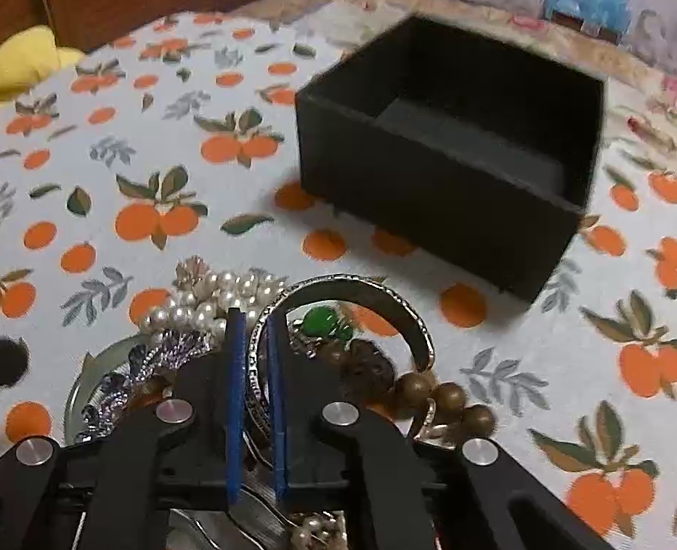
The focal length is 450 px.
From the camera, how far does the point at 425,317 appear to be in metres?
0.182

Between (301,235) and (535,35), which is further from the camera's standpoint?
(535,35)

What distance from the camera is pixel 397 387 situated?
0.500 feet

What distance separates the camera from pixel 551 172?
237 millimetres

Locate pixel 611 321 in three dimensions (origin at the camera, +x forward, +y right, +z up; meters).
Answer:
(0.181, 0.128, -0.026)

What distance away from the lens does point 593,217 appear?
0.219 metres

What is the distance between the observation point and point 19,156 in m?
0.238

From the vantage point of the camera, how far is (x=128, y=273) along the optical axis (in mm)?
188

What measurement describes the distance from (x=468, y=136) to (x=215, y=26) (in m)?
0.257

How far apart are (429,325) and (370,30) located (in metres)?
1.062

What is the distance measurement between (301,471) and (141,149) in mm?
230

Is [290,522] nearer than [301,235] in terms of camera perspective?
Yes

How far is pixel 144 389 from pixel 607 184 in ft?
0.873

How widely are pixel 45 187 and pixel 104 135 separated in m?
0.056

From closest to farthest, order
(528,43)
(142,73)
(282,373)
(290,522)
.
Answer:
(282,373), (290,522), (142,73), (528,43)

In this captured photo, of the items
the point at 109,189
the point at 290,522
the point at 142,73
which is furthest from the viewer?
the point at 142,73

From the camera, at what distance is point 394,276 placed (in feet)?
0.637

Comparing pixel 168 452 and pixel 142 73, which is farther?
pixel 142 73

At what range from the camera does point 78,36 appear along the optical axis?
2.347ft

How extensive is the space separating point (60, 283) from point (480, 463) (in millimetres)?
191

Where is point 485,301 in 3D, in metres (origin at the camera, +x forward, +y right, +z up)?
(0.187, 0.064, -0.013)

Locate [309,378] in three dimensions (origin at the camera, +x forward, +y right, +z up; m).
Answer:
(0.096, -0.006, -0.023)

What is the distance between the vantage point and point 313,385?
0.094 metres
